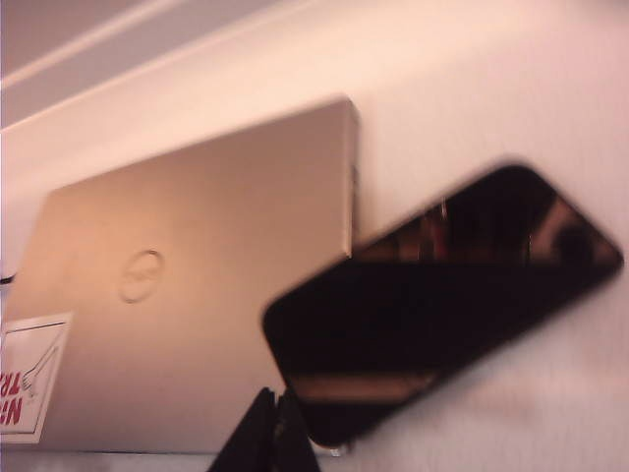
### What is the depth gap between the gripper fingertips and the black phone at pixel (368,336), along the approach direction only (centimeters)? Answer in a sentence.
To be level with the black phone at pixel (368,336), the gripper must still advance 10.1 centimeters.

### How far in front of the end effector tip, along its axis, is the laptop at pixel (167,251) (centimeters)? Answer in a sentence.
The forward offset of the laptop at pixel (167,251) from the gripper's fingertips along the tool axis is 20.5 centimeters.

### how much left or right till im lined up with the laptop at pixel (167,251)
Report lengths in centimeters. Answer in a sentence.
In the left-right direction, the laptop at pixel (167,251) is displaced from the claw by 10.5 centimeters left.

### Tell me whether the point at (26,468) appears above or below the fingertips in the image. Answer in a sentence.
The point at (26,468) appears below the fingertips in the image.

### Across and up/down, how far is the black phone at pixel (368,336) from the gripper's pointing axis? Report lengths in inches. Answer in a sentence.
It's 1.2 inches right and 3.0 inches down in the gripper's frame.

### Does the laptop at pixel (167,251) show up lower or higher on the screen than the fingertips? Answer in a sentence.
The laptop at pixel (167,251) is higher in the frame.

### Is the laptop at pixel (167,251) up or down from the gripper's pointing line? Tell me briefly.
Move the gripper down.

